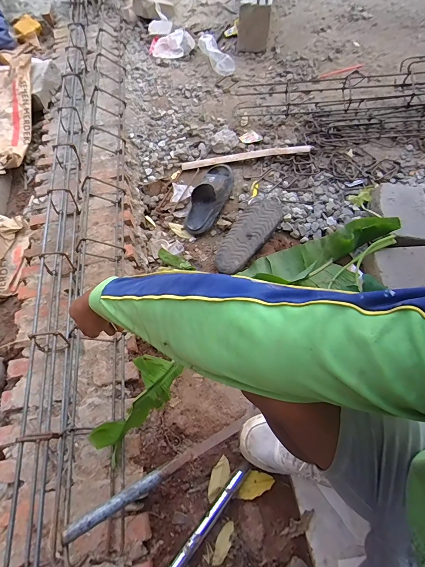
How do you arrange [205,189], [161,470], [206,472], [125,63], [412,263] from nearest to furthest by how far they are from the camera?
[161,470]
[206,472]
[412,263]
[205,189]
[125,63]

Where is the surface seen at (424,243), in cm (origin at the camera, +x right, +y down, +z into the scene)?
(62.1, -11.7, 91.0)

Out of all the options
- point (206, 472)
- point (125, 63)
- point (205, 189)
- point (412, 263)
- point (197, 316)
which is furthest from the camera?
point (125, 63)

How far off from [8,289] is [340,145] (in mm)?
1249

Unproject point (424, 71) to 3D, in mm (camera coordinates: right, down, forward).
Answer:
(864, -864, 1269)

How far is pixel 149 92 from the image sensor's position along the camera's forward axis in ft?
4.370

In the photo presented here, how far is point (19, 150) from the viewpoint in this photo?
1116mm

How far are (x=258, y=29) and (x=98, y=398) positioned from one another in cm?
164.4

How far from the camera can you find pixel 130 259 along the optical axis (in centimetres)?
90.1

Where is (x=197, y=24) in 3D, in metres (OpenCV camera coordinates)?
(-0.080, -1.347, 1.618)

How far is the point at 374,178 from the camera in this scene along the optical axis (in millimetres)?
1061

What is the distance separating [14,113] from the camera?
3.749ft

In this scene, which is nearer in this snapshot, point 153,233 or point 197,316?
point 197,316

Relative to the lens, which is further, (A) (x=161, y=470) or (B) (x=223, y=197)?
(B) (x=223, y=197)

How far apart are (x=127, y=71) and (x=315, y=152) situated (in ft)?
2.966

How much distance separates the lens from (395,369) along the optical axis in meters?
0.208

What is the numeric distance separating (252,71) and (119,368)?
145.7cm

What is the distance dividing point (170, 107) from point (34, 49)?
2.794 feet

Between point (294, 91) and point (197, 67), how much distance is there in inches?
18.29

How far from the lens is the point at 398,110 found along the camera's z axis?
1.217 m

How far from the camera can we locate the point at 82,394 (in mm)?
713

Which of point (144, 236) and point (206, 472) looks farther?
point (144, 236)

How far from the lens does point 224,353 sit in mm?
281
